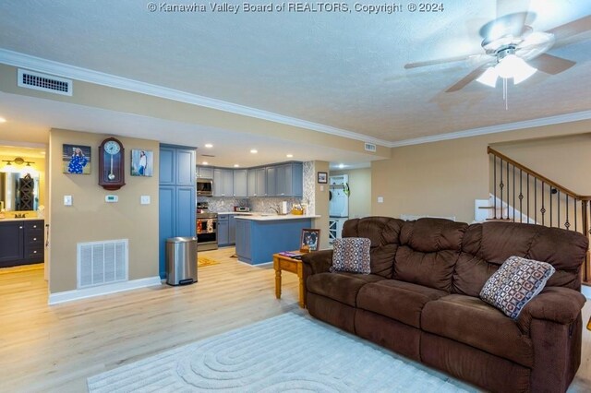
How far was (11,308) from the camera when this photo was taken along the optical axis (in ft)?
12.1

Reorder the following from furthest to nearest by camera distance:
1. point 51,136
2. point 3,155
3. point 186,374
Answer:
point 3,155, point 51,136, point 186,374

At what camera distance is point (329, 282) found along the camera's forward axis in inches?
124

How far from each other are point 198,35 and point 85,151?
2.89 meters

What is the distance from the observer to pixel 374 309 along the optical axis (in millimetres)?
2684

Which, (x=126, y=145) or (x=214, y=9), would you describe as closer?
(x=214, y=9)

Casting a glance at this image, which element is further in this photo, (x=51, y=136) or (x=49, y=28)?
(x=51, y=136)

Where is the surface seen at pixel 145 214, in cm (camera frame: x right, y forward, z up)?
(-232, 471, -28)

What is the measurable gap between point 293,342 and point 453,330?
53.6 inches

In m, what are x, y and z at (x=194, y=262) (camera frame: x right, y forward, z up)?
(-1.63, 4.90, -1.06)

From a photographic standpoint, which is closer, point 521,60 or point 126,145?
point 521,60

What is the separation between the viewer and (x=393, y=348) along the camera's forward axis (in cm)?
255

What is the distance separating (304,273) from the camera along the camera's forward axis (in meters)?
3.53

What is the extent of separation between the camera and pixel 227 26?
2182 mm

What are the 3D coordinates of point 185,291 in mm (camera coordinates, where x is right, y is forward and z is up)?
(-1609, 4438, -1380)

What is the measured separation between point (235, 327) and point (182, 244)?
2099 mm

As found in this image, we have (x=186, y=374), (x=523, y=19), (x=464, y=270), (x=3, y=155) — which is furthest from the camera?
(x=3, y=155)

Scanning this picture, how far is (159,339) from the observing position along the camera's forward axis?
9.45 feet

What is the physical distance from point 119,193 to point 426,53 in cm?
430

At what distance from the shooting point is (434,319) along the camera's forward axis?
90.4 inches

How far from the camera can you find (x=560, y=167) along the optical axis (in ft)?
16.7

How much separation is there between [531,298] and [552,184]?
3.54 m

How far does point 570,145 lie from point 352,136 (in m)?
3.53
